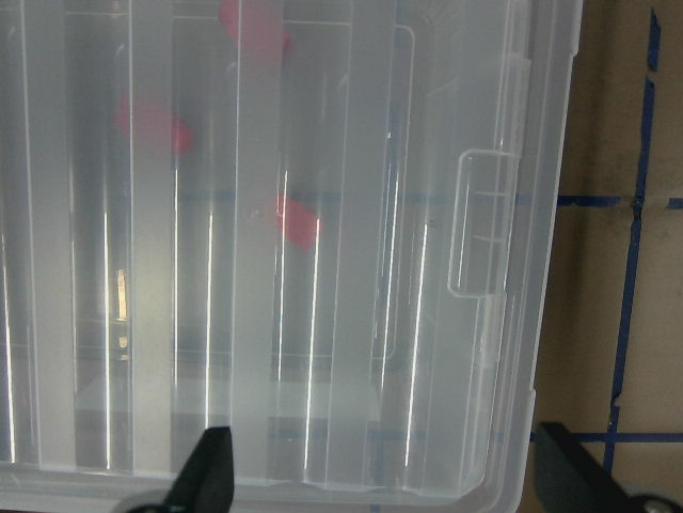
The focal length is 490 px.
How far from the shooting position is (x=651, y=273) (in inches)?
18.45

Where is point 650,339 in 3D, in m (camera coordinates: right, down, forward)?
(0.295, 0.084, 0.479)

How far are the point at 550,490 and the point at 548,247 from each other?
0.574ft

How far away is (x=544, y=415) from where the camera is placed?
0.490m

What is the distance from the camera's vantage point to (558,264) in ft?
1.532

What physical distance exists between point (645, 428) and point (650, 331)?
0.329ft

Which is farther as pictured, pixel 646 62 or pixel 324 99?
pixel 646 62

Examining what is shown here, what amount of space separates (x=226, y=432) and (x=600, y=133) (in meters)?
0.436

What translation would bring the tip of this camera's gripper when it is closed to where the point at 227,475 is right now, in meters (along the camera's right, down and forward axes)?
(-0.045, 0.003, -0.020)

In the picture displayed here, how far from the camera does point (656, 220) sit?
461 millimetres

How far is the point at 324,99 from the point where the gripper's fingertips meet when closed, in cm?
29.0

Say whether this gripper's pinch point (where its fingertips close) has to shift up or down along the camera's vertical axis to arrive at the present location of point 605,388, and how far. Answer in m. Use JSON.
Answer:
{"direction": "down", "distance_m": 0.073}

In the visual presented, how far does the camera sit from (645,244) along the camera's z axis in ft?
1.524

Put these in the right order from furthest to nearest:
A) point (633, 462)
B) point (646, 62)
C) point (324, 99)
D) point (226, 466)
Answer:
point (633, 462), point (646, 62), point (324, 99), point (226, 466)

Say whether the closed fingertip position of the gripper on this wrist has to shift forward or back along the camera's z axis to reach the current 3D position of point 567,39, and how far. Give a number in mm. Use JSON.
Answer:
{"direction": "forward", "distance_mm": 108}

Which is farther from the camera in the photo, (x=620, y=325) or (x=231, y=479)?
(x=620, y=325)

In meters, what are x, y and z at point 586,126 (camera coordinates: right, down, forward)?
(0.217, -0.115, 0.448)

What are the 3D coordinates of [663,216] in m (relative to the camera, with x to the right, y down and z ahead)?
(0.295, -0.034, 0.461)

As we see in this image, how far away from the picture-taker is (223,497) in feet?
0.446

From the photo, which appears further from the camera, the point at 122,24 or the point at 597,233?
the point at 597,233

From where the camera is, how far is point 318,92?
1.269 feet

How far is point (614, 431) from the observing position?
1.618ft

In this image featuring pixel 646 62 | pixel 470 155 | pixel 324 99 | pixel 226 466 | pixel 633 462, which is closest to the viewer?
pixel 226 466

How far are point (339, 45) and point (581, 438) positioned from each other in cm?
43.7

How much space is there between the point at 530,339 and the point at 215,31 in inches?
12.25

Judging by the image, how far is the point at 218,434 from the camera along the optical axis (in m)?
0.137
